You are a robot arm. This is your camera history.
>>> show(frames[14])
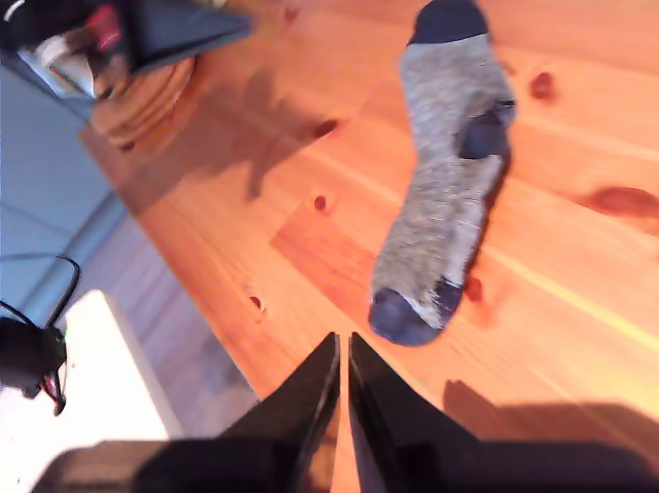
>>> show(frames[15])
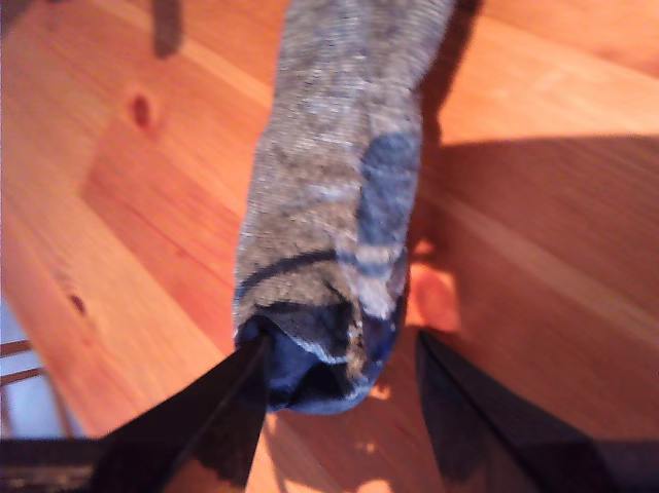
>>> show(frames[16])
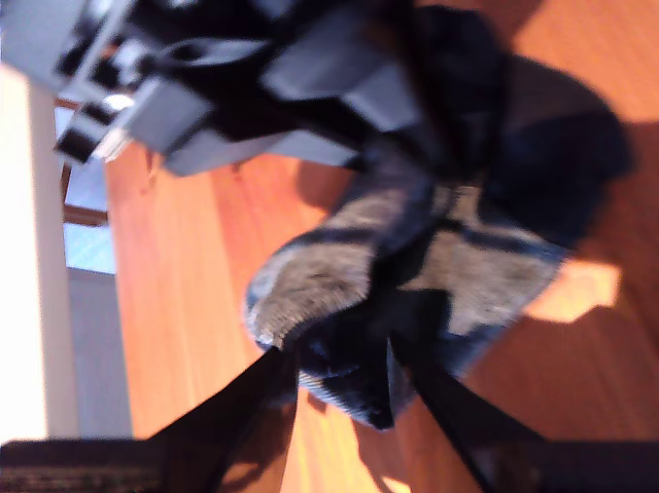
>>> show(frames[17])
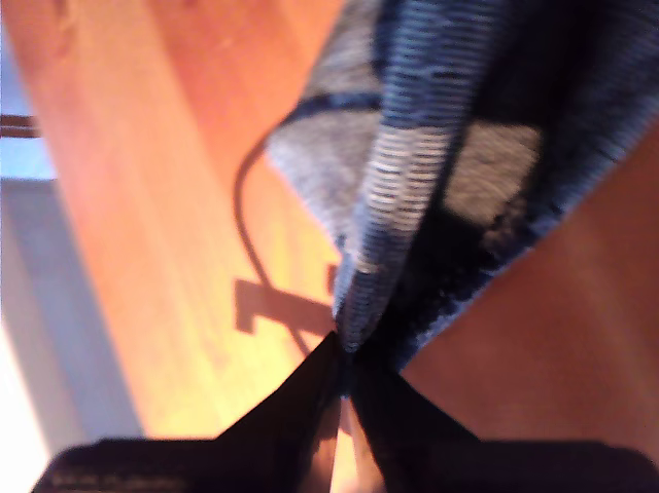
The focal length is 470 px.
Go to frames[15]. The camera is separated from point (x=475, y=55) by 5.2in.
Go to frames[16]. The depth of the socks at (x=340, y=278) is 4.7in.
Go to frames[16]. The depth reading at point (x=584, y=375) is 5.0in.
